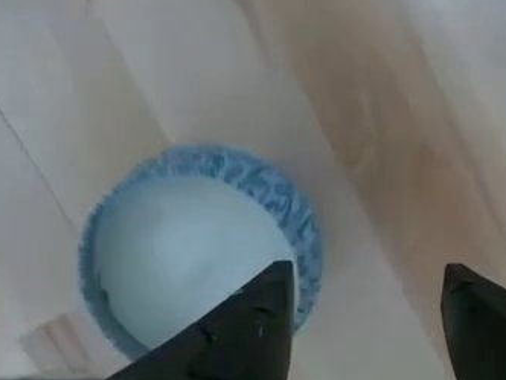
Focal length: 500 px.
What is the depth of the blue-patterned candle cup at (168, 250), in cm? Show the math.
Actual size ≈ 5.9 cm
Edge pixels: (79, 267), (315, 223)
Size in the image = √((315 - 79)² + (267 - 223)²) = 240 px
Distance = focal length × actual size / size in the image = 500 × 5.9 / 240 = 12.3 cm
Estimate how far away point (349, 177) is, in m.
0.15
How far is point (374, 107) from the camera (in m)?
0.15
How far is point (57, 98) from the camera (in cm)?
15.4
